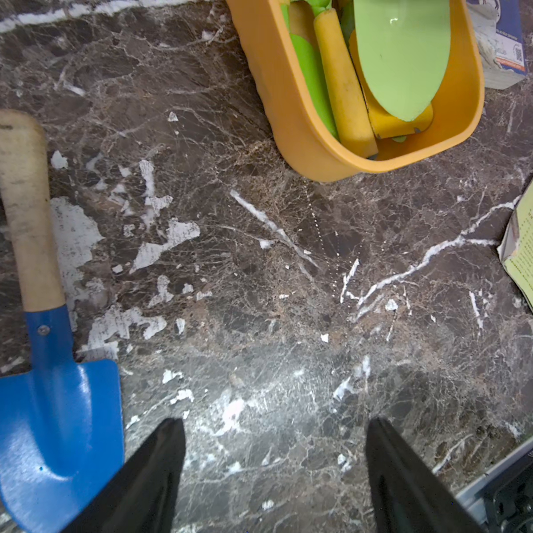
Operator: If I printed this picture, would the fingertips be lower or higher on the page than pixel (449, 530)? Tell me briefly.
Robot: The fingertips are higher in the picture.
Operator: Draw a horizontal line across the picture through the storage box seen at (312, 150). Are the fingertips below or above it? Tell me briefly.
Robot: The fingertips appear below the storage box seen at (312, 150) in the picture.
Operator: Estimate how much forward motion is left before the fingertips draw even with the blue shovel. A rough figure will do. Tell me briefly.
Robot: 0.05 meters or so.
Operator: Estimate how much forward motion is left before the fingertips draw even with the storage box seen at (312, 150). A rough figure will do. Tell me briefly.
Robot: 0.13 meters or so.
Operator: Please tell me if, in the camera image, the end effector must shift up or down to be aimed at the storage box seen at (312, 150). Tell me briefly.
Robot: Needs to go up.
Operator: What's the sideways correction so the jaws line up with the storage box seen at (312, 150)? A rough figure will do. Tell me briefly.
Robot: That's 0.02 meters right.
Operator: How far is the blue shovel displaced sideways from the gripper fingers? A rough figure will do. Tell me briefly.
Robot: It comes to 0.12 meters left.
